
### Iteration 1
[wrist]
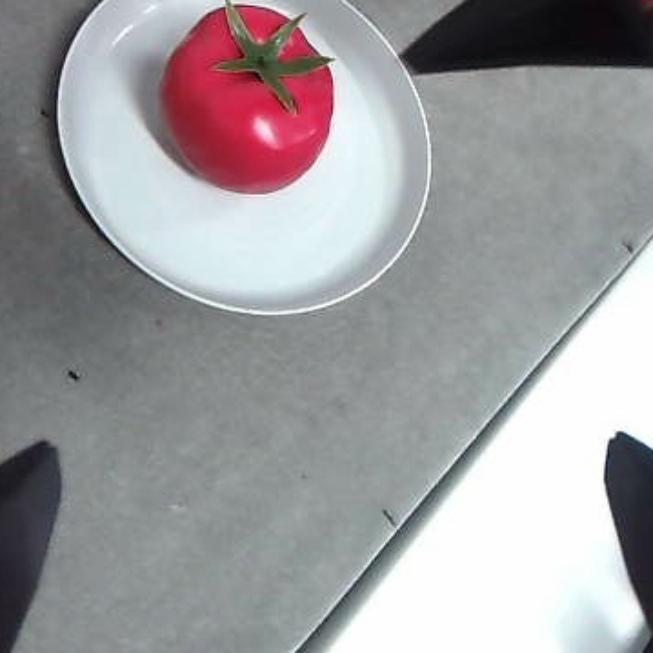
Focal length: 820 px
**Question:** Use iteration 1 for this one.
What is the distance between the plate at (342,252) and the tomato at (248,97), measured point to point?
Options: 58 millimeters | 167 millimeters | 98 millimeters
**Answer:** 98 millimeters


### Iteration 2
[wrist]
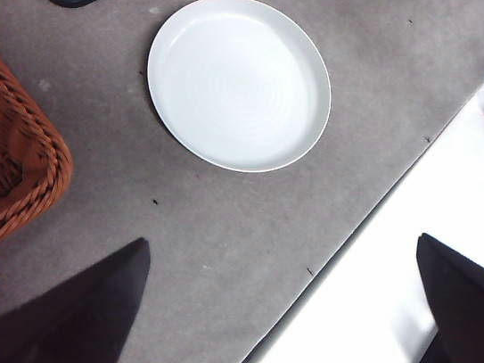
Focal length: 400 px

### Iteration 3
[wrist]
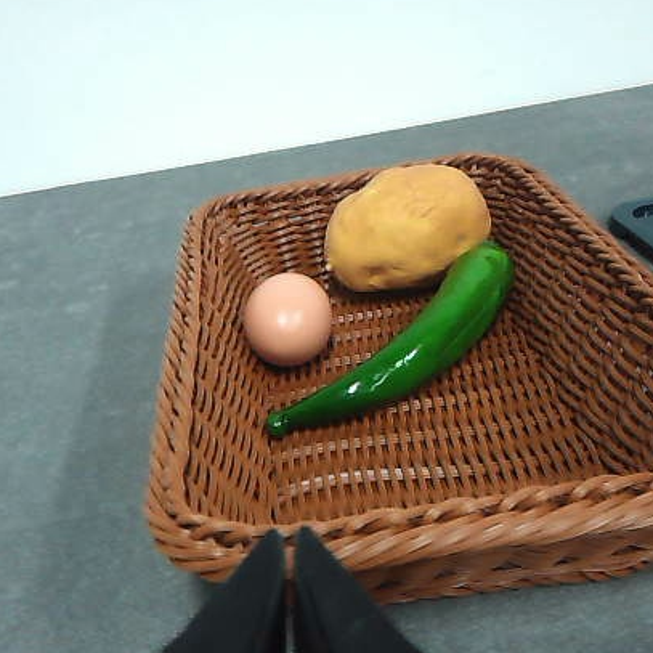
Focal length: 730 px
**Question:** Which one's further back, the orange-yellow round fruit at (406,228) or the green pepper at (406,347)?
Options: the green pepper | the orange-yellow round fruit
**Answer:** the orange-yellow round fruit

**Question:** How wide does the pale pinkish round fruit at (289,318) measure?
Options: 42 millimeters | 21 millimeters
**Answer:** 42 millimeters

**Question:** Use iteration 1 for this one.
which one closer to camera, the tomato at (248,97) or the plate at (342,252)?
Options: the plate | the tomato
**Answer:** the tomato

